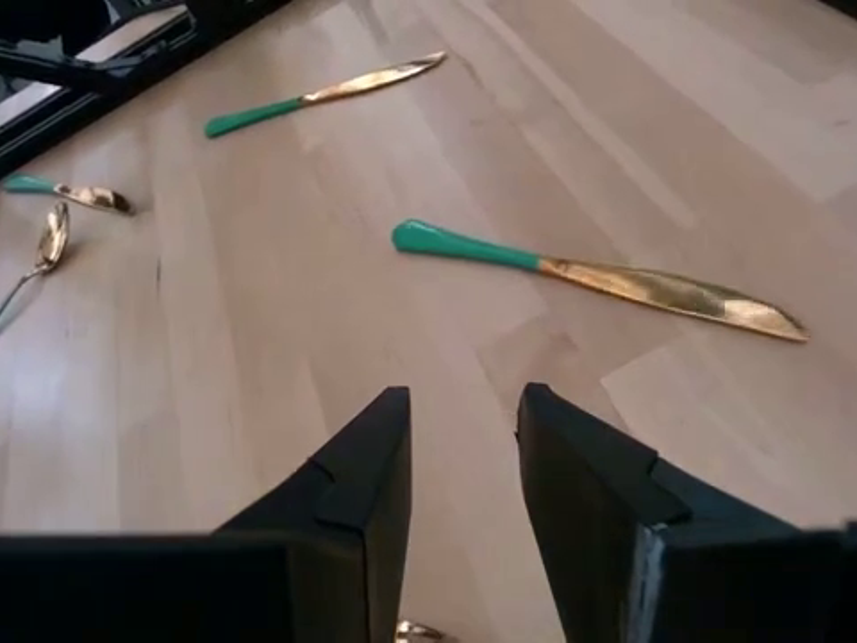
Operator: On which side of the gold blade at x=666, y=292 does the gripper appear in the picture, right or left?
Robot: Left.
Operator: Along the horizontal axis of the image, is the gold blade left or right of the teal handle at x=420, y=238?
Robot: Right.
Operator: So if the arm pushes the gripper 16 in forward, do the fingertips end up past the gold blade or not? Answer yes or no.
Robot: Yes.
